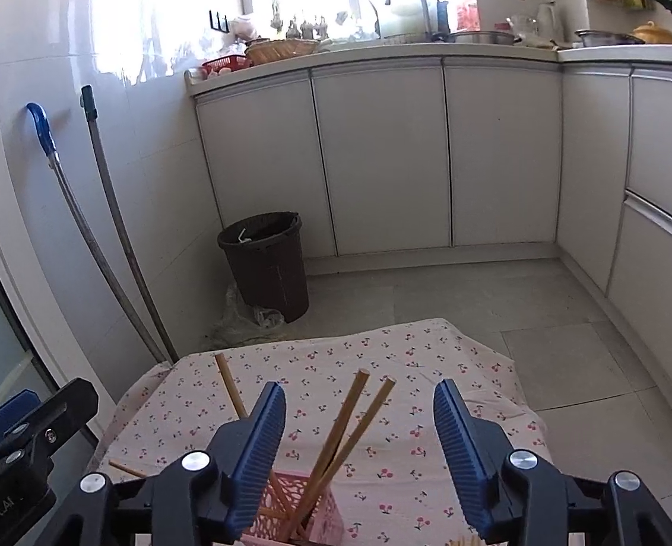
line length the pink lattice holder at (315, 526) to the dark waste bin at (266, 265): 82.9 cm.
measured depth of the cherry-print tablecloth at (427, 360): 51.0 cm.
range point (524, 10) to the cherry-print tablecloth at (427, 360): 163.9 cm.
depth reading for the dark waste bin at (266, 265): 101.4 cm.
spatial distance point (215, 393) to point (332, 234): 82.0 cm.
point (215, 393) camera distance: 51.9 cm.
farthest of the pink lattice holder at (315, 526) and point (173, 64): Point (173, 64).
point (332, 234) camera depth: 125.5 cm.
